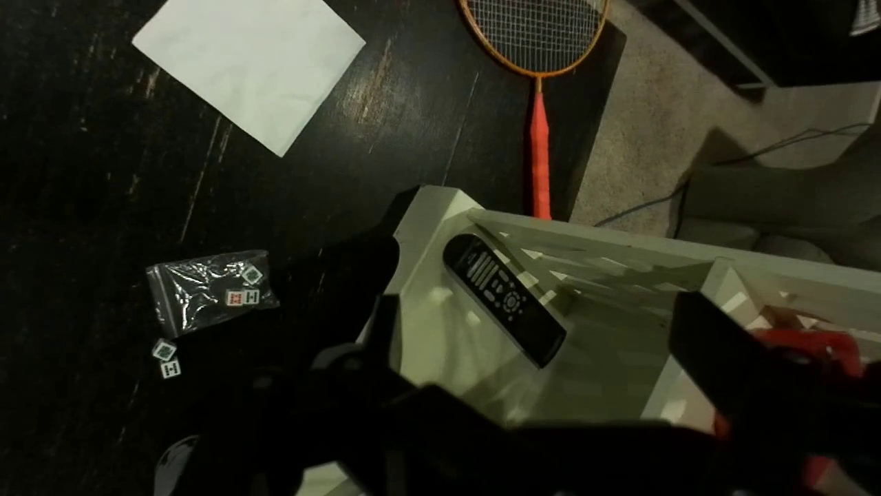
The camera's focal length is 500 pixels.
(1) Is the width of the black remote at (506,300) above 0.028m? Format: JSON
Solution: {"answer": true}
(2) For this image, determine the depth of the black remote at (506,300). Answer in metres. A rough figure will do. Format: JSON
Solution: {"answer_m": 0.61}
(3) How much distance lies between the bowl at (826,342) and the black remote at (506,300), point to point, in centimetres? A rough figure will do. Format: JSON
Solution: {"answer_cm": 33}
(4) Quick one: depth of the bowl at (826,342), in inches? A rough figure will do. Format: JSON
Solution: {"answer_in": 13}
